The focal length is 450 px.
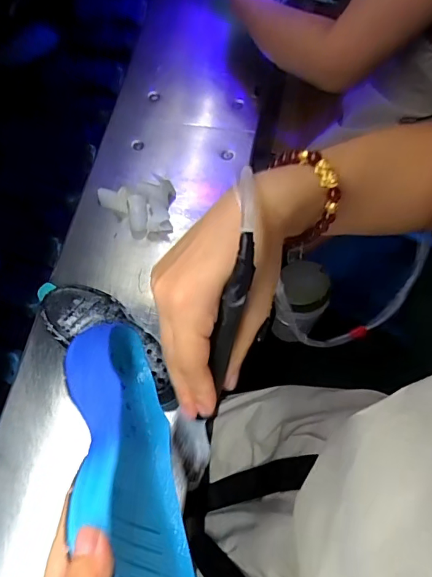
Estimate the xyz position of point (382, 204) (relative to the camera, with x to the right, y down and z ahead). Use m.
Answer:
(0.109, -0.054, 0.331)

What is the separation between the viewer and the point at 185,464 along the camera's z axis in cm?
30.2

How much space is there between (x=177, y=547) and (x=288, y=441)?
0.672 ft

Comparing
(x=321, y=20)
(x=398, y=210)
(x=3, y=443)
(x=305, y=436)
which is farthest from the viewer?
(x=321, y=20)

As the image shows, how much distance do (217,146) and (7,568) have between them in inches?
25.45

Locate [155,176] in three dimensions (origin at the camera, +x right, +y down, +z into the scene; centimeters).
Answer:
(-9.7, -16.5, 69.4)

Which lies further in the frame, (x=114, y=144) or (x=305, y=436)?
(x=114, y=144)

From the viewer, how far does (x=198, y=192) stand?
68.6 centimetres

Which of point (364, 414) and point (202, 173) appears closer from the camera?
point (364, 414)

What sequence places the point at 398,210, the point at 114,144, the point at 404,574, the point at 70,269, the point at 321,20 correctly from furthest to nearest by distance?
the point at 114,144 > the point at 321,20 > the point at 70,269 > the point at 398,210 > the point at 404,574

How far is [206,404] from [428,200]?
0.677 feet

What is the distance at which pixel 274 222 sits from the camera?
0.258 metres

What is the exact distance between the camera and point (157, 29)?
90.2cm

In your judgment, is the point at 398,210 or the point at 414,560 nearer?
the point at 414,560

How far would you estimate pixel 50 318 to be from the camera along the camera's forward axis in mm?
544

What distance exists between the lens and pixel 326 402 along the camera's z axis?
49.2 centimetres

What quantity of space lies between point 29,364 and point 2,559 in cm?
22.4

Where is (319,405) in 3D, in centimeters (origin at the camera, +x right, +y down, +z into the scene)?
(10.6, 12.9, 49.2)

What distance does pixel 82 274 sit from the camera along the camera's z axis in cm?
60.5

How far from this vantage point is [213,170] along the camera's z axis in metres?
0.712

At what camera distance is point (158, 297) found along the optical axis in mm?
246

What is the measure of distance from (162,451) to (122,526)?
7.7 cm

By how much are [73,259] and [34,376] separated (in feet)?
0.562
